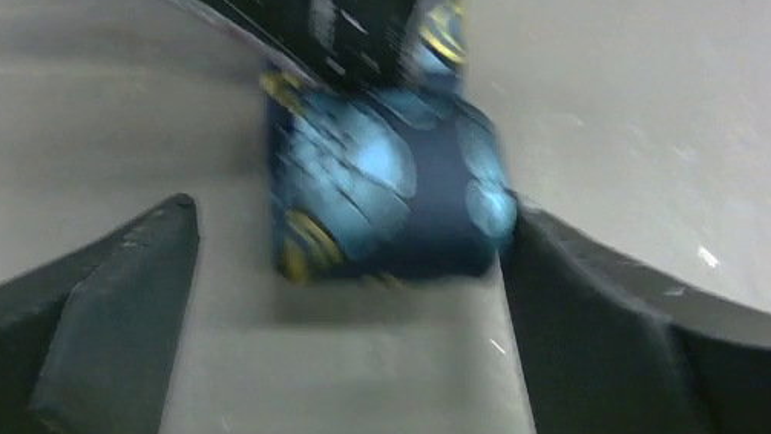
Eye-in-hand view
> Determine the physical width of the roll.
5.3 centimetres
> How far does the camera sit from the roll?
13.1 centimetres
